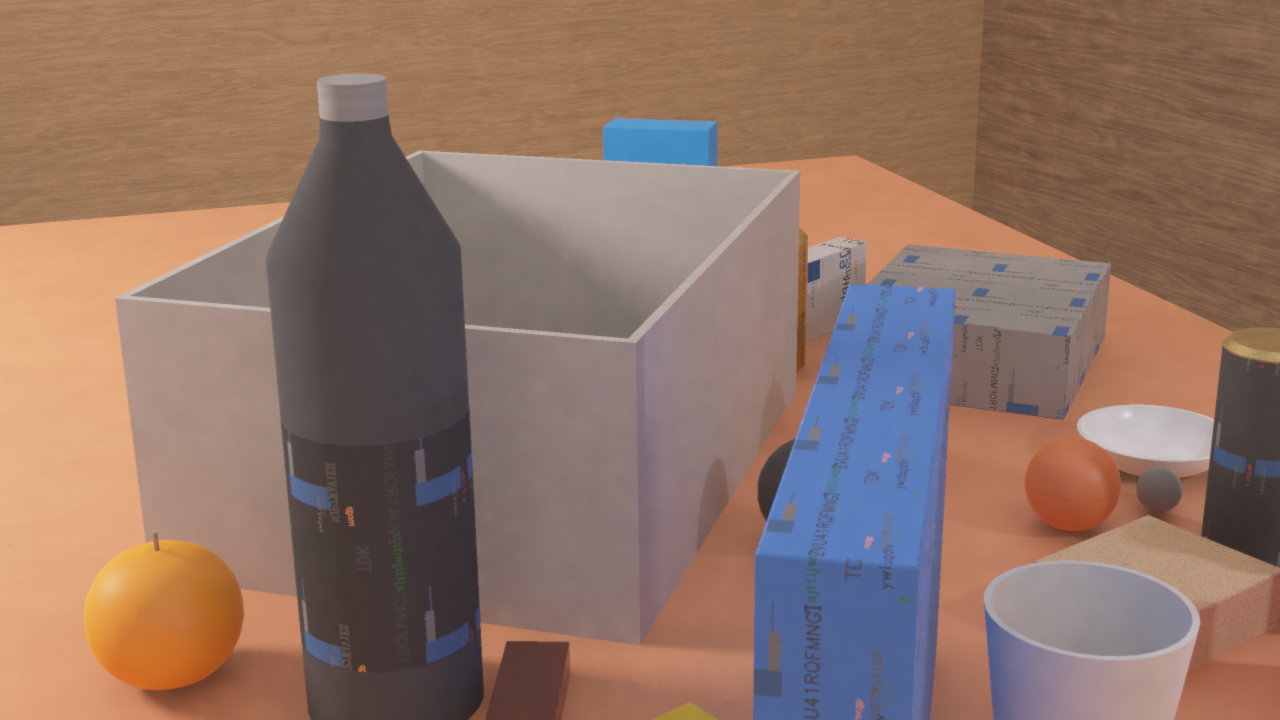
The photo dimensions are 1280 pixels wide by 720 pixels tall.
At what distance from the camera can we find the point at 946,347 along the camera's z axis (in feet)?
2.286

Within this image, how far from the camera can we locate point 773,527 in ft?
1.732

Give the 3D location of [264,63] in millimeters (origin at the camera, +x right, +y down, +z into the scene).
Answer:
(-815, -644, 3501)

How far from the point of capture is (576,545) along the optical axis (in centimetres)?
85.0

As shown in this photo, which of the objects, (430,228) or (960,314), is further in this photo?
(960,314)

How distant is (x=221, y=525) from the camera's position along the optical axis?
3.004ft

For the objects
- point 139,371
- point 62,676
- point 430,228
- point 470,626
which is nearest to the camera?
point 430,228

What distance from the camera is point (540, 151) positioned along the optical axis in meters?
3.855

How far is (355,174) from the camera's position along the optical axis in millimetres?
701

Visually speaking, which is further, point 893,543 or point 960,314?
point 960,314

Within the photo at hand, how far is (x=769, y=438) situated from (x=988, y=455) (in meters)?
0.151

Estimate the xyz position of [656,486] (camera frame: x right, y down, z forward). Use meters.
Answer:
(0.009, 0.068, 0.862)

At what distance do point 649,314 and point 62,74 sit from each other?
2.476 m

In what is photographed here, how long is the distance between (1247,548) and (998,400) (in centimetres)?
27.6

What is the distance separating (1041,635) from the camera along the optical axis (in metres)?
0.722

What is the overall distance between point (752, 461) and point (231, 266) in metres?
0.364

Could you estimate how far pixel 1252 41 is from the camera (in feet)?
11.526
